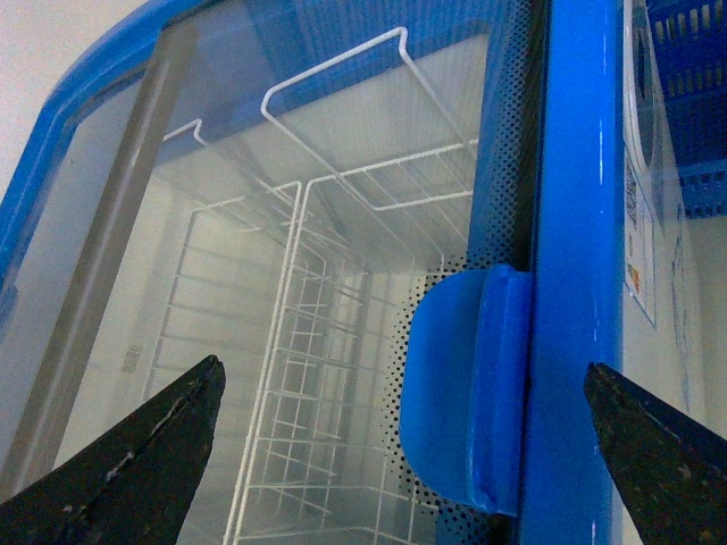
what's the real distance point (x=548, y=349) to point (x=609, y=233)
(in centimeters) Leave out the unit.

4.3

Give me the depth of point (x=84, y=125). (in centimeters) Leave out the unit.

45.3

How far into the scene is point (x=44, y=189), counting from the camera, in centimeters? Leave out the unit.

46.6

